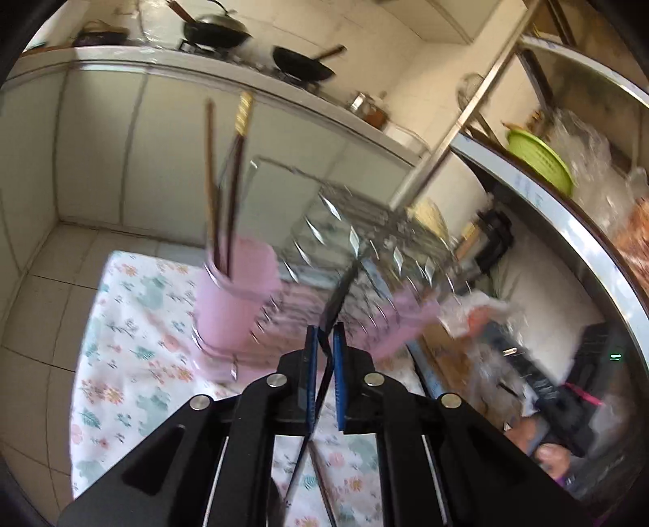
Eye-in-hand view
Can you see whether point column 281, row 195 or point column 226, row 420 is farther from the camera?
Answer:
point column 281, row 195
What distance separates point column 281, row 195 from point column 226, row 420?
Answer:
approximately 97.8cm
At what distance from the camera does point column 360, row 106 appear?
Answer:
approximately 105.7cm
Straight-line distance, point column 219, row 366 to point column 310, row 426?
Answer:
approximately 20.9cm
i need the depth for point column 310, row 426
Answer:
approximately 6.7cm
